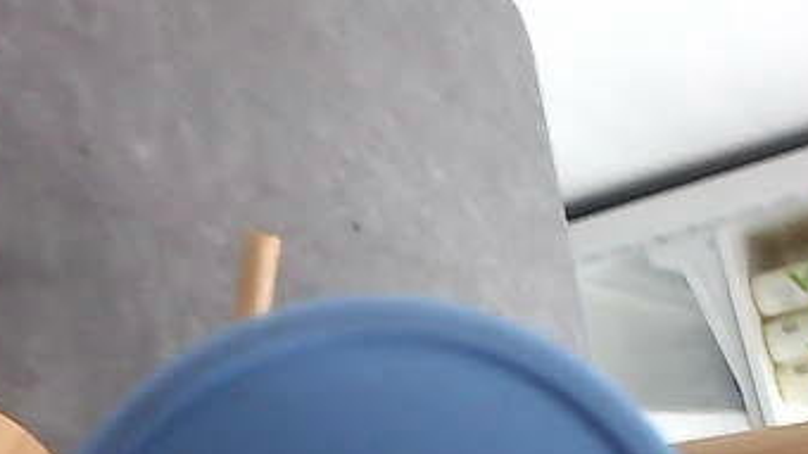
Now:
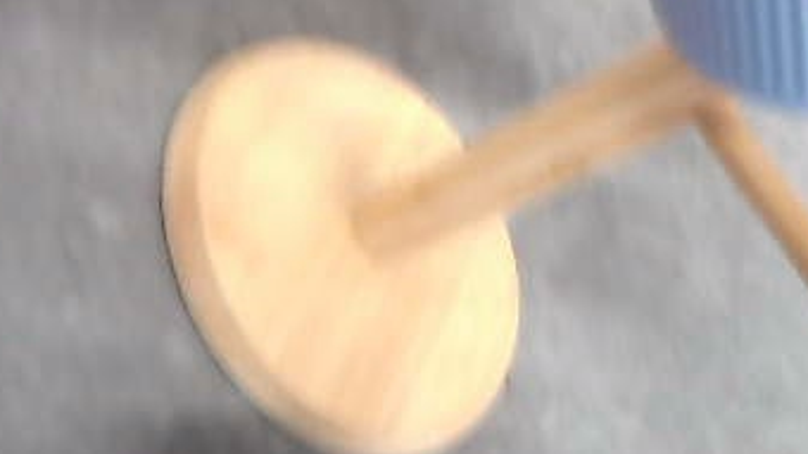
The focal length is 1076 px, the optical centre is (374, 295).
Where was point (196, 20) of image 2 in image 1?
out of view
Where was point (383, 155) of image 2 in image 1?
out of view
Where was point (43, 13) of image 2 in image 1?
out of view
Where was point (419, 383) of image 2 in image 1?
out of view
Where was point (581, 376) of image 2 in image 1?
out of view
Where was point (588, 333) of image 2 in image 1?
out of view
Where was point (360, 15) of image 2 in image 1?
out of view
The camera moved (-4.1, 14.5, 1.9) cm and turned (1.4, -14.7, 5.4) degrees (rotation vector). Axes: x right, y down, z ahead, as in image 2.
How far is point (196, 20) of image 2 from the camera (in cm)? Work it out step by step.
Match in image 1: out of view, so can't triangulate
Estimated depth: about 36.8 cm
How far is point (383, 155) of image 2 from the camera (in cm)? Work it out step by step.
Match in image 1: out of view, so can't triangulate
Estimated depth: about 39.1 cm
